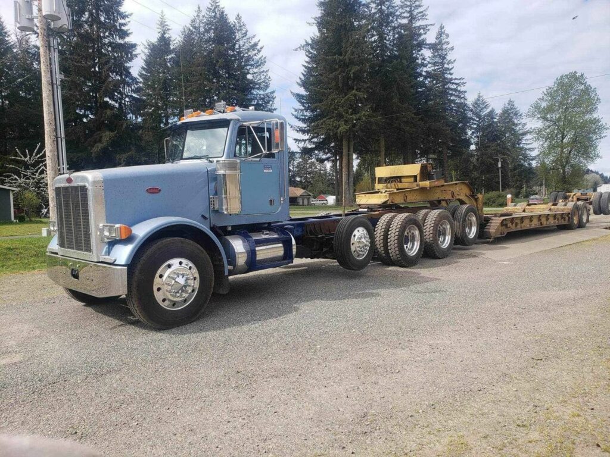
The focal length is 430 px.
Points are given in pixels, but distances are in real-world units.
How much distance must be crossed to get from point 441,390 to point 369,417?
700 mm

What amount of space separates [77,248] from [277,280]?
11.8ft

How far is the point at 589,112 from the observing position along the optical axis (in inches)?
2048

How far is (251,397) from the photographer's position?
10.7ft

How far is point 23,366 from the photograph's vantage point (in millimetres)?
3941

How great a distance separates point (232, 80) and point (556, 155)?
1601 inches

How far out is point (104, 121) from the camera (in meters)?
36.8

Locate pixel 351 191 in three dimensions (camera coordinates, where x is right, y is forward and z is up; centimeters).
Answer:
(407, 3741, 324)

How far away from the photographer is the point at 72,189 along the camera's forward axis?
5254mm

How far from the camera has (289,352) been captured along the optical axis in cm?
415

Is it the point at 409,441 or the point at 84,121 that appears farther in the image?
the point at 84,121

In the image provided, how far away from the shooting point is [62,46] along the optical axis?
35531mm

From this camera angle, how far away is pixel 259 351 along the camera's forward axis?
4.19m

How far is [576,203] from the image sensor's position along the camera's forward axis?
15602 mm

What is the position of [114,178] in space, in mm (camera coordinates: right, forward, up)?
(-2239, 5039, 590)

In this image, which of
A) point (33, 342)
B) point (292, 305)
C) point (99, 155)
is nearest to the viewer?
point (33, 342)

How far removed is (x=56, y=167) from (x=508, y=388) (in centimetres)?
1240

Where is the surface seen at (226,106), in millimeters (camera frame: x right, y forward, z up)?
(-1252, 6867, 1947)

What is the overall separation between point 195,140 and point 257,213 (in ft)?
4.84

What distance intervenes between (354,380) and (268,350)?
3.49 feet

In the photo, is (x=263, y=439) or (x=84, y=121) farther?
(x=84, y=121)

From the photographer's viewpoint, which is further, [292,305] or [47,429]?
[292,305]

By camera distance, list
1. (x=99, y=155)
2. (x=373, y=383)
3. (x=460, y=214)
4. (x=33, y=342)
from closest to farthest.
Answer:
1. (x=373, y=383)
2. (x=33, y=342)
3. (x=460, y=214)
4. (x=99, y=155)
